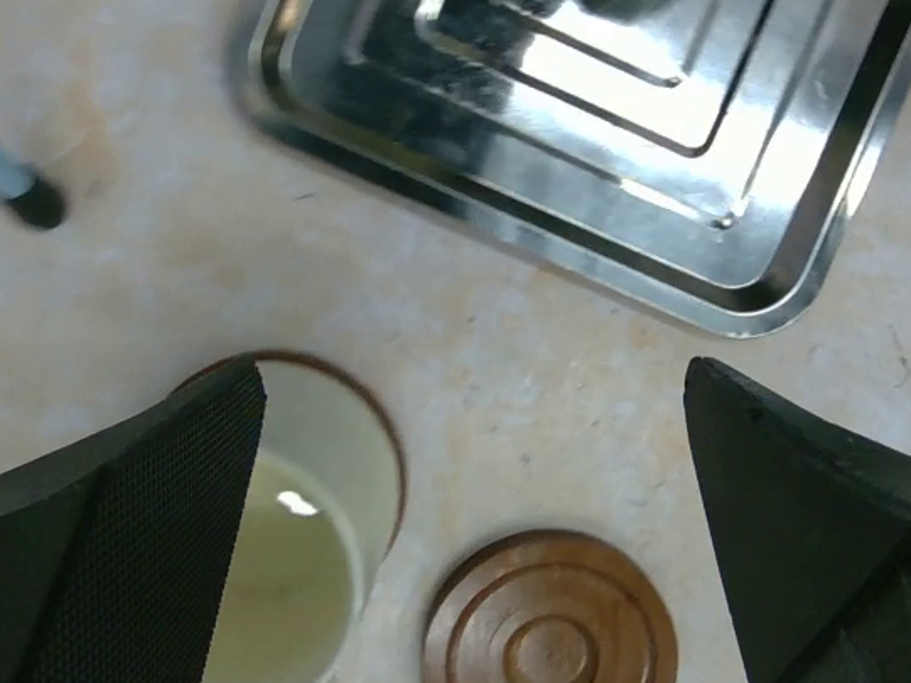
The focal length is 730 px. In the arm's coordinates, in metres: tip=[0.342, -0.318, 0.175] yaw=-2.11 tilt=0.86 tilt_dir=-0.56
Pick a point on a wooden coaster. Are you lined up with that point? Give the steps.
Wooden coaster: at (547, 611)
Where the gripper would land, going straight down: (463, 327)
Error right in the image: about 0.036 m
Error up in the image: about -0.120 m
Image right, in the arm's axes = (cos(yaw), sin(yaw)) = (cos(-2.11), sin(-2.11)) = (-0.513, -0.858)
Image up, in the arm's axes = (-sin(yaw), cos(yaw)) = (0.858, -0.513)
Move = error right * image right + error up * image up = 0.036 * (-0.513, -0.858) + (-0.120) * (0.858, -0.513) = (-0.121, 0.031) m
Goal = tip + move = (0.342, -0.318) + (-0.121, 0.031) = (0.221, -0.287) m
Distance to move = sqrt((-0.121)^2 + 0.031^2) = 0.125 m
Lined up (within 0.02 m)? 0.125 >= 0.02, so no
